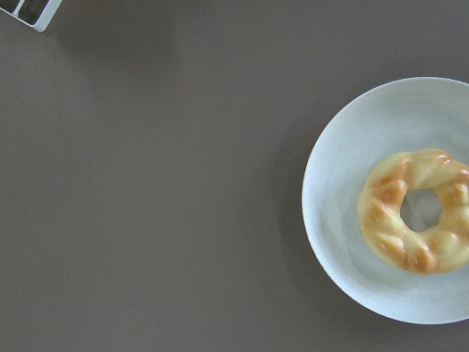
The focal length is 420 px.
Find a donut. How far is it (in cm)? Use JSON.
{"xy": [439, 249], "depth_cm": 33.3}
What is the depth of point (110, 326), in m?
0.377
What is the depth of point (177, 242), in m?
0.376
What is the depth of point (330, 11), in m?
0.377
